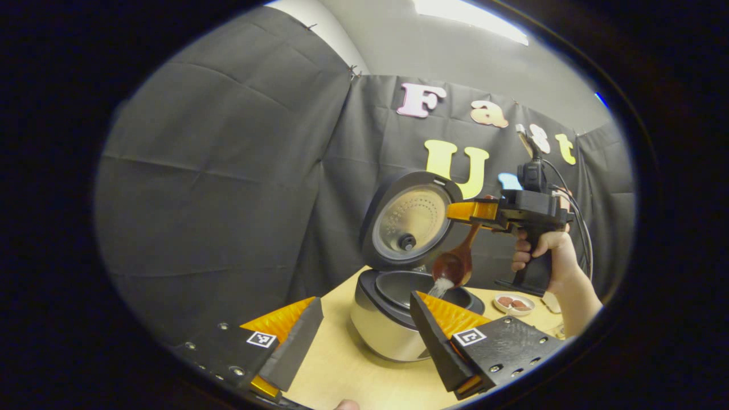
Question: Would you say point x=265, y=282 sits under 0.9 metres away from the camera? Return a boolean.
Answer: true

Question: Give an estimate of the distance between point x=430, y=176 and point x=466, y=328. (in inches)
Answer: 13.5 inches

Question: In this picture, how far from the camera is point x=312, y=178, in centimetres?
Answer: 88.5 centimetres

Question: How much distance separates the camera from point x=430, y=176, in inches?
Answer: 14.4 inches

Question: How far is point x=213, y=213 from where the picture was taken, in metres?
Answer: 0.452 metres

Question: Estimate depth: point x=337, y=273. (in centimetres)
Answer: 91.9 centimetres

